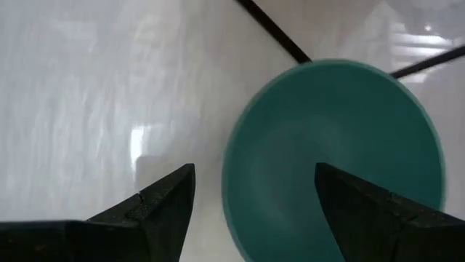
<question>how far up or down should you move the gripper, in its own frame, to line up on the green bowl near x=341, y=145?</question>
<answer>down: 1.0 inches</answer>
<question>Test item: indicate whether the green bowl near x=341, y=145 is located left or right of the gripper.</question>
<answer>right</answer>
